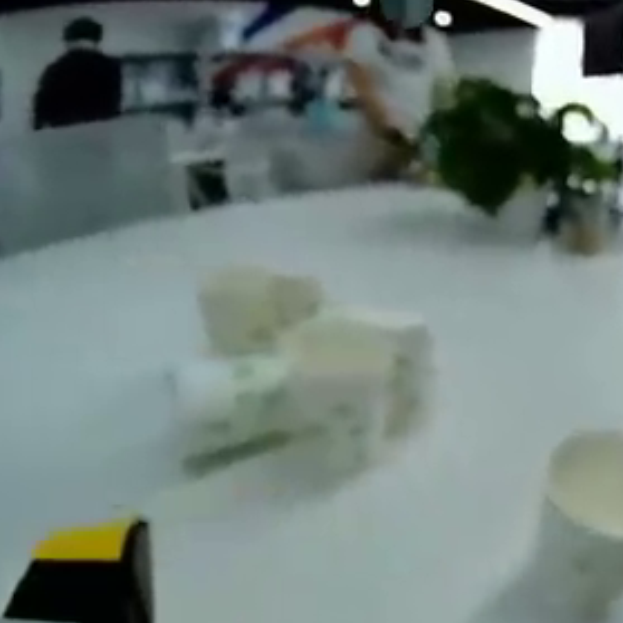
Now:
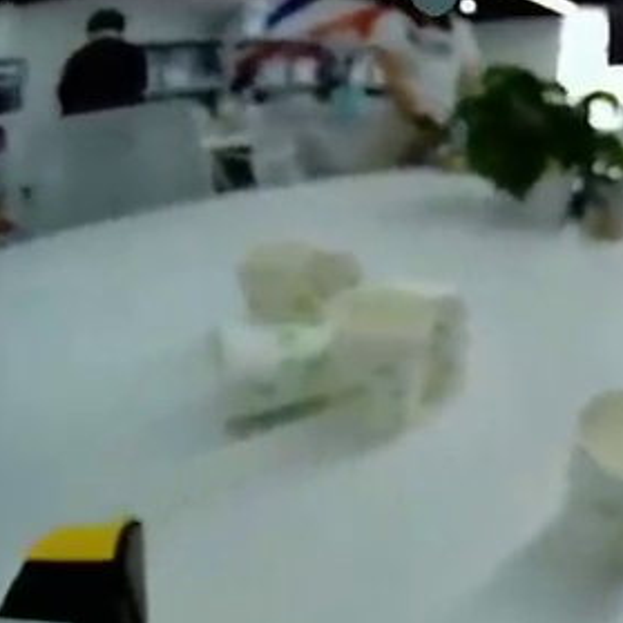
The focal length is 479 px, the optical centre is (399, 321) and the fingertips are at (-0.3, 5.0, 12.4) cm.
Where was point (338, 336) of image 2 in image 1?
[293, 372]
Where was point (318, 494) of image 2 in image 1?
[276, 537]
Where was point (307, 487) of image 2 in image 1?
[265, 529]
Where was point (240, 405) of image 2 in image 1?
[195, 443]
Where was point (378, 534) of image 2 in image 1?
[339, 581]
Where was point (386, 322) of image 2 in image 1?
[343, 358]
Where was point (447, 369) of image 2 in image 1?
[411, 404]
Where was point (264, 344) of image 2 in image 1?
[220, 379]
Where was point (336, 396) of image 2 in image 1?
[295, 431]
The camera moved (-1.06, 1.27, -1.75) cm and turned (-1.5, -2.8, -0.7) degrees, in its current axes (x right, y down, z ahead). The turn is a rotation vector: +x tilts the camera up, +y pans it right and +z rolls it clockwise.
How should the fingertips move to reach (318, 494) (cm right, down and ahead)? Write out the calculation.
Same point in image 1: (276, 537)
Lens distortion: too large to triangulate
Depth by eye ~ 27.5 cm
Right of the camera ~ -4.9 cm
Down from the camera ~ 10.5 cm
From the fingertips = (right, down, depth) - fingertips = (-4.9, 10.5, 27.5) - (-0.3, 5.0, 12.4) = (-4.6, 5.5, 15.1) cm
Is that point where the fingertips would close? no
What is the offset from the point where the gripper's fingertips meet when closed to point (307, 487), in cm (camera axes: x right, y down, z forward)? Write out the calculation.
Same point in image 1: (265, 529)
Lens distortion: too large to triangulate
Depth by eye ~ 27.9 cm
Right of the camera ~ -5.7 cm
Down from the camera ~ 10.3 cm
From the fingertips = (right, down, depth) - fingertips = (-5.7, 10.3, 27.9) - (-0.3, 5.0, 12.4) = (-5.4, 5.3, 15.5) cm
Is that point where the fingertips would close? no
